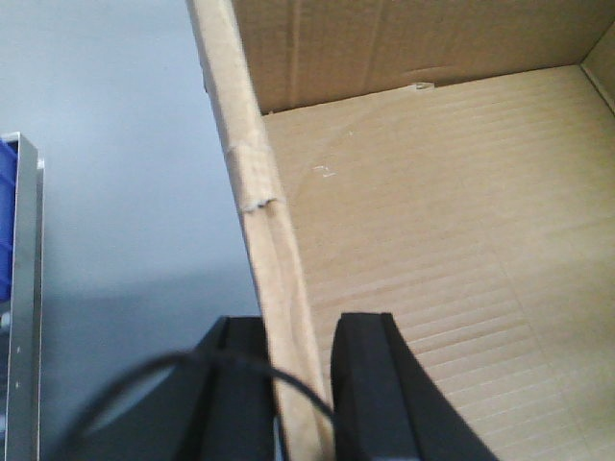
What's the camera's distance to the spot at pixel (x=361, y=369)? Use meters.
Approx. 0.09 meters
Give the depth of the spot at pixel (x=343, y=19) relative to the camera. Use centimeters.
Approx. 28 centimeters
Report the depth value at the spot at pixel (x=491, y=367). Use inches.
Approx. 11 inches
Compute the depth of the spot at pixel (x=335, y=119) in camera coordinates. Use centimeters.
Approx. 35 centimeters
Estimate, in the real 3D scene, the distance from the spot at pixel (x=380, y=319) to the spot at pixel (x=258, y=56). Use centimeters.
Approx. 22 centimeters
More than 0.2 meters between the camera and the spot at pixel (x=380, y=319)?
No
